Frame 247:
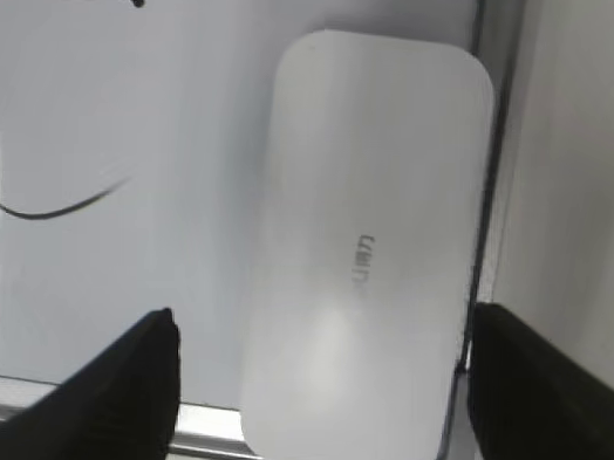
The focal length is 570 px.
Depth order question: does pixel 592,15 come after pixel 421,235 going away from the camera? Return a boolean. True
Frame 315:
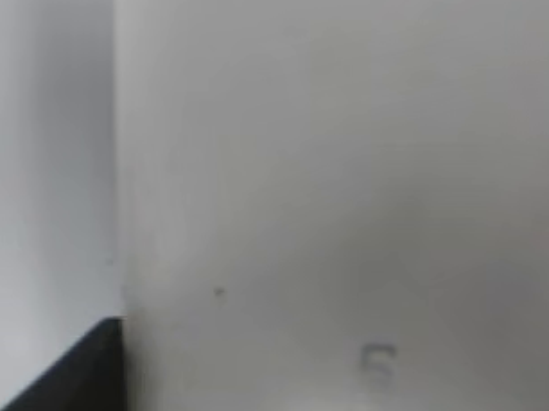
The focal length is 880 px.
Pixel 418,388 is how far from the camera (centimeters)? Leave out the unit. 10.4
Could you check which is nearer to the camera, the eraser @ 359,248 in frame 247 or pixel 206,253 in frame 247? eraser @ 359,248 in frame 247
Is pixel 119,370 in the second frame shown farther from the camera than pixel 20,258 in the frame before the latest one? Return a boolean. False
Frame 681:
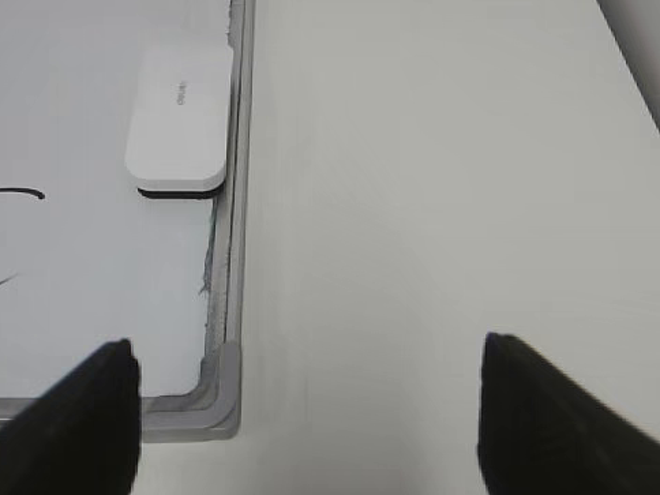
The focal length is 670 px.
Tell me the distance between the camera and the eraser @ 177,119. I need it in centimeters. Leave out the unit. 43.5
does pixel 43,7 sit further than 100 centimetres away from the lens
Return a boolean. False
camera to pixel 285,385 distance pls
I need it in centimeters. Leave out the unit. 35.5
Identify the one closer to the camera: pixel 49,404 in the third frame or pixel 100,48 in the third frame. pixel 49,404 in the third frame
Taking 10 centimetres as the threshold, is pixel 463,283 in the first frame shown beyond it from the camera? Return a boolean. True
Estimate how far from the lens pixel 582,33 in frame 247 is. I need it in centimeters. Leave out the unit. 18.1
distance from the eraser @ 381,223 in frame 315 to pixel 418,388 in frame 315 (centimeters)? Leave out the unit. 2.1
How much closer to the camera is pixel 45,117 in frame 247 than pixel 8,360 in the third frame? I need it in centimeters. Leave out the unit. 15.2
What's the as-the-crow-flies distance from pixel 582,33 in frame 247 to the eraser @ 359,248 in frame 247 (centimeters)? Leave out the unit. 10.3
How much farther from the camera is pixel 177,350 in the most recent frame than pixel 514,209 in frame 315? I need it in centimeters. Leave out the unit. 25.3
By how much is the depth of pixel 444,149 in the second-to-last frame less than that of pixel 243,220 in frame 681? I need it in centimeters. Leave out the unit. 31.7
